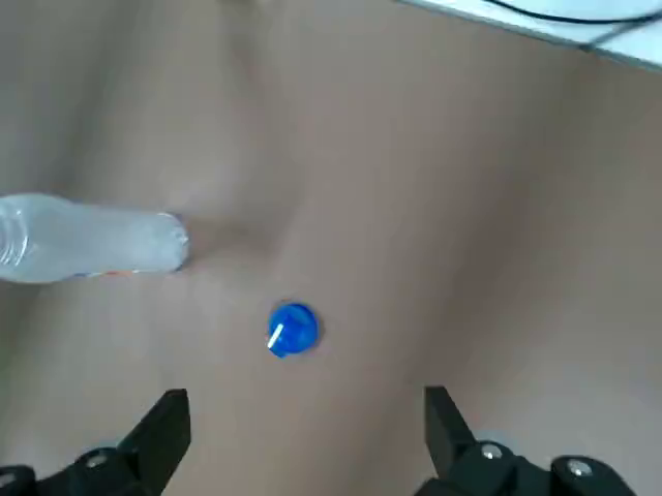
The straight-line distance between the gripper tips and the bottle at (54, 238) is 33 cm.
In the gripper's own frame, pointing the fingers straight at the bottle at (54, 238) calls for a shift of 25 cm left and 4 cm up.
